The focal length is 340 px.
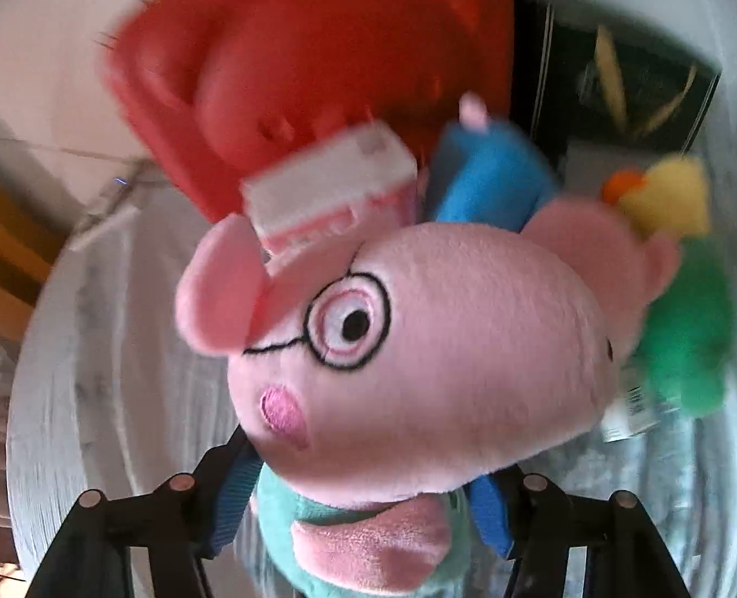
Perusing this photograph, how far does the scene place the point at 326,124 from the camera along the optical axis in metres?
0.213

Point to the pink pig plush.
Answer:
[411,354]

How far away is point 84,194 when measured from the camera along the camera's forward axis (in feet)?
1.410

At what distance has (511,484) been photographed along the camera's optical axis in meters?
0.074

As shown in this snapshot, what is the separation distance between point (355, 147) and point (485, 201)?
0.077 meters

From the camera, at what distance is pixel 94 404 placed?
0.237 m

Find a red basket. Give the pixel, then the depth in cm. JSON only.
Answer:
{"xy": [301, 70], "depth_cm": 17.7}

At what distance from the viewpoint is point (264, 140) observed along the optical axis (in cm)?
21.5

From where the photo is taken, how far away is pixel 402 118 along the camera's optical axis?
8.70 inches

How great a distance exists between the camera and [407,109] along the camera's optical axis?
0.712 feet

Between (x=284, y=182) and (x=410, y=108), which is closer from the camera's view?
(x=284, y=182)

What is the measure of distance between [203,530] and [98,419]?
0.289m

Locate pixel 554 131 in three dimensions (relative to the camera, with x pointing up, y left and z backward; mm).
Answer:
(196, -212, -307)

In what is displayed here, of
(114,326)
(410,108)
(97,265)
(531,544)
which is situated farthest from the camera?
(97,265)

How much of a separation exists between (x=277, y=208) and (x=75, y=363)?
0.312 metres

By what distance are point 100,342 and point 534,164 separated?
41.0 cm

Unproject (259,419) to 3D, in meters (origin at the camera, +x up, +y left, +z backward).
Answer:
(-0.031, 0.029, -0.081)

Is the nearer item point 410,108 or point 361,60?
point 361,60

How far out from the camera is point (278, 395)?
7.8 centimetres
